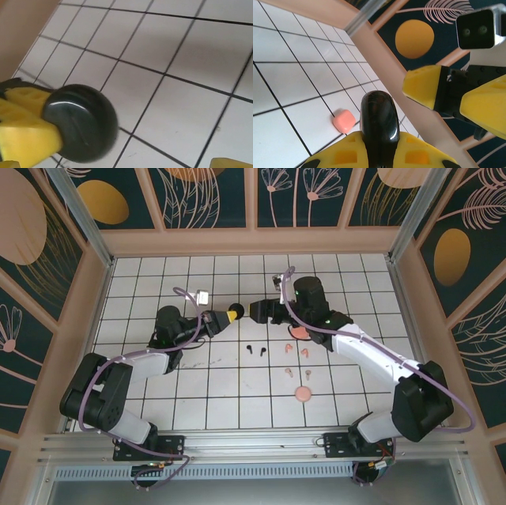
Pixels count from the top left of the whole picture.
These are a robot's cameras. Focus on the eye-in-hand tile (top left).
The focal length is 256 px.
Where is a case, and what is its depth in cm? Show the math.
Pixel: (84, 121)
Opposite edges: (66, 85), (99, 158)
Size in pixels = √((99 − 66)² + (158 − 85)²) = 80 px
Actual size ≈ 4.5 cm
Distance = focal length × actual size ÷ size in pixels = 256 × 4.5 ÷ 80 = 14.4 cm
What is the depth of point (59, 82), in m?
0.519
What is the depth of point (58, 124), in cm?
14.7
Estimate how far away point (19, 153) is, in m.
0.145
